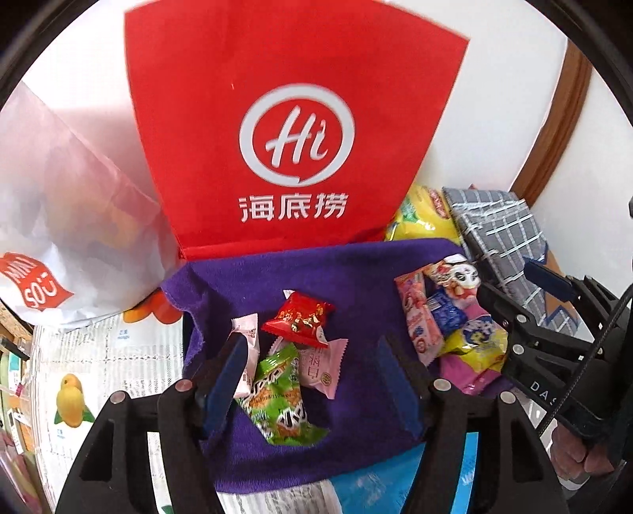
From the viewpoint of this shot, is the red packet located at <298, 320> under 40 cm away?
yep

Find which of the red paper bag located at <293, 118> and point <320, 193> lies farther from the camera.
point <320, 193>

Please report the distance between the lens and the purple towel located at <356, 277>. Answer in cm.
27.2

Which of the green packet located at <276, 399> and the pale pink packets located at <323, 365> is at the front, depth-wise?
green packet

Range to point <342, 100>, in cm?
13.3

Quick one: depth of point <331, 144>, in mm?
162

